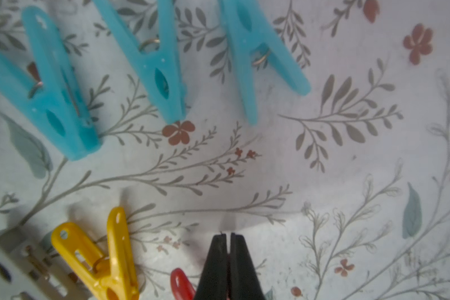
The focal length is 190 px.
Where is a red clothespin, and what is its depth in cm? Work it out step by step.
Pixel: (180, 288)
Edge pixels: (172, 294), (191, 285)
Apparent size = √((191 − 172)² + (294 − 285)²) = 21 px
Real size ≈ 1.0 cm
Distance = focal length × real size / apparent size = 190 × 1.0 / 21 = 9.0 cm
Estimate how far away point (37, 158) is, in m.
0.09
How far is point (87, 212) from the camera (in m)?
0.10
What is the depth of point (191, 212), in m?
0.10
